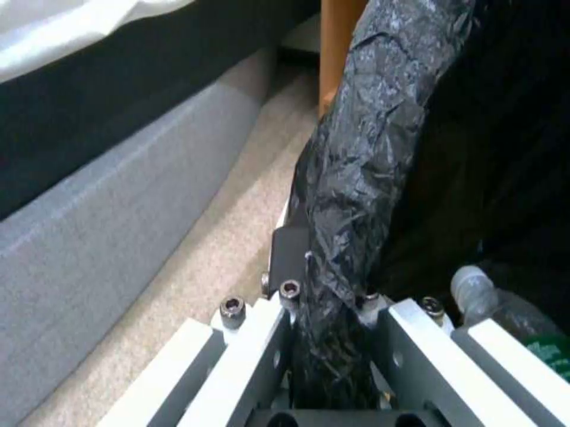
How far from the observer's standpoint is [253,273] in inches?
20.30

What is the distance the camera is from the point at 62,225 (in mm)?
362

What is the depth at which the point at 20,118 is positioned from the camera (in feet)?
1.013

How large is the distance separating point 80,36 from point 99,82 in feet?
0.214

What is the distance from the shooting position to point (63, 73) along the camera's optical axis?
0.325 meters

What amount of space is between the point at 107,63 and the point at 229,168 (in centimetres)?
34.7

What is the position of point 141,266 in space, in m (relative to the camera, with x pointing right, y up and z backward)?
(-0.242, -0.063, -0.485)

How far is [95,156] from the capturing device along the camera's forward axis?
40.4 cm

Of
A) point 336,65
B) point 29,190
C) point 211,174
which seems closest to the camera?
point 29,190

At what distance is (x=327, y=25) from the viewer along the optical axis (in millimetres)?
693

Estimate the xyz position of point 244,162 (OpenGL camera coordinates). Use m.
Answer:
(-0.104, 0.101, -0.729)

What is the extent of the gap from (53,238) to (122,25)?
0.215 m

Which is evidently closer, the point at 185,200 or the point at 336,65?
the point at 185,200

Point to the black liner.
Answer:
[350,196]

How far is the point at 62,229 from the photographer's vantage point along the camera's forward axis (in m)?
0.363

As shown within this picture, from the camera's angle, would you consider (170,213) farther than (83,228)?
Yes

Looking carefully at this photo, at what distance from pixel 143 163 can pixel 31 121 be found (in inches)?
5.74

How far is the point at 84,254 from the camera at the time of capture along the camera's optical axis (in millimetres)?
394
